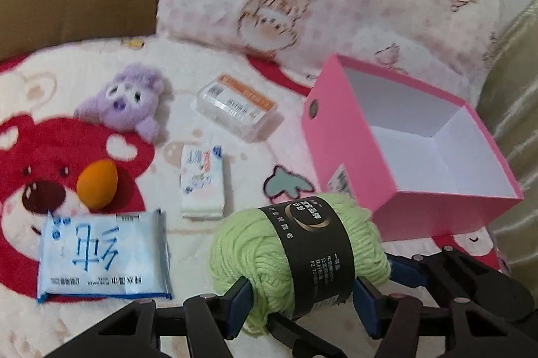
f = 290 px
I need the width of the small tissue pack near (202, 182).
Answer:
About 4 centimetres across.
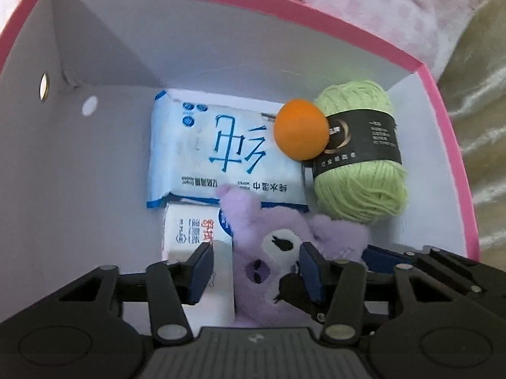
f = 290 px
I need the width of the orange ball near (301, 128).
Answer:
About 4 centimetres across.
